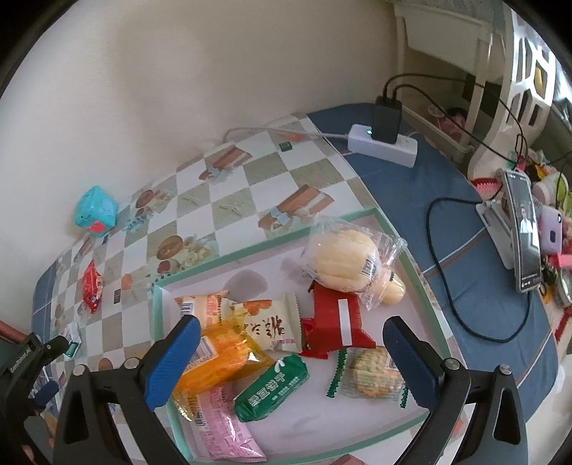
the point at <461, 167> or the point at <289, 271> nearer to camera The point at <289, 271>
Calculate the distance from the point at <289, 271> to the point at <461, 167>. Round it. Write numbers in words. Forty centimetres
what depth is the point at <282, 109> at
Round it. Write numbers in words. Thirty-nine centimetres
